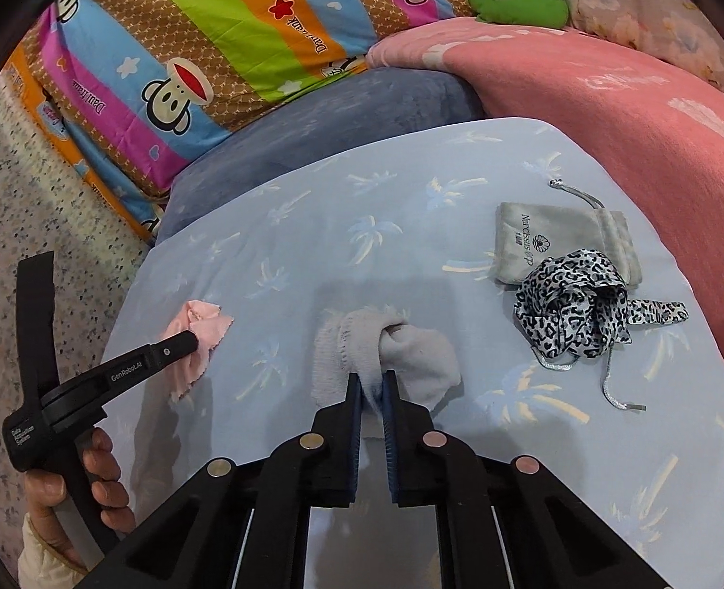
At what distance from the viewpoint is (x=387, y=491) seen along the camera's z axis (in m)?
0.12

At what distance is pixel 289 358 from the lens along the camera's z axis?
0.611 feet

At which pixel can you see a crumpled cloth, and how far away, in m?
(212,327), 0.226 m

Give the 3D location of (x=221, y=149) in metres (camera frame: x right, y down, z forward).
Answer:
(-0.381, -0.396, 0.672)

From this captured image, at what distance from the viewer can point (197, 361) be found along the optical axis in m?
0.21

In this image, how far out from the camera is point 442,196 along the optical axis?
22.6cm

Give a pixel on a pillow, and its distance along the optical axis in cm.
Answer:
(346, 112), 49.4 cm

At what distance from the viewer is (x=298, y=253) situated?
24.6 cm

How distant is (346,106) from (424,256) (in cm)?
49.1

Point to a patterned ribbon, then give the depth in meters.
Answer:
(582, 306), 0.113 meters

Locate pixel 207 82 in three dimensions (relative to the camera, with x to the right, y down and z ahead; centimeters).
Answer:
(-40.9, -56.3, 55.5)

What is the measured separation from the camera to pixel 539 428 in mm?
111

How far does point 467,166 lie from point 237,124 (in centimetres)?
73.5

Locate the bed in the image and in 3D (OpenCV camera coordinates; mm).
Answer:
(321,239), at (-34, -46, 245)

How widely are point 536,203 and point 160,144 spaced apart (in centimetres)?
86.8

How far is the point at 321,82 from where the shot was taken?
0.71 m

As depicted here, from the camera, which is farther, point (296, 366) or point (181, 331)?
point (181, 331)

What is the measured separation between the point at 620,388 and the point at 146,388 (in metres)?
0.38

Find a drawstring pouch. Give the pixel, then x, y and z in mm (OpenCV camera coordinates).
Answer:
[552, 239], at (125, -38, 165)

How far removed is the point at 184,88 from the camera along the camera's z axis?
0.54 m

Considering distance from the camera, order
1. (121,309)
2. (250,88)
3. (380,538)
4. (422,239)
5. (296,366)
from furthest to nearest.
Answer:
(250,88)
(121,309)
(422,239)
(296,366)
(380,538)

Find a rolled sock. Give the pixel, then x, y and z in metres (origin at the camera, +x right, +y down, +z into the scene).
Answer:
(418,353), at (0.025, 0.026, 0.130)

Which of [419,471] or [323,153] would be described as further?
[323,153]
